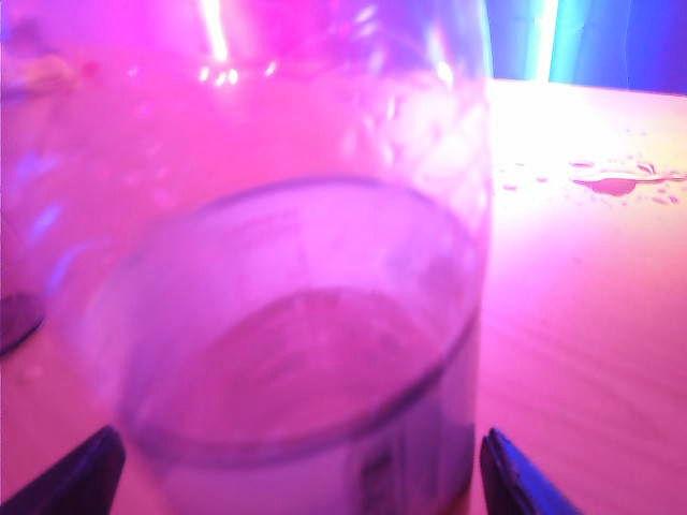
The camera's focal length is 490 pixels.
The distance between the lens and pixel (617, 52) is 136 cm.
The distance between the lens and pixel (459, 274) is 28 cm.
The distance between the lens and pixel (473, 152) is 40 cm.
The distance between the lens and pixel (528, 29) is 147 cm.
The distance between the lens and pixel (127, 382) is 23 cm.
The distance between the lens and pixel (638, 180) is 35 cm.
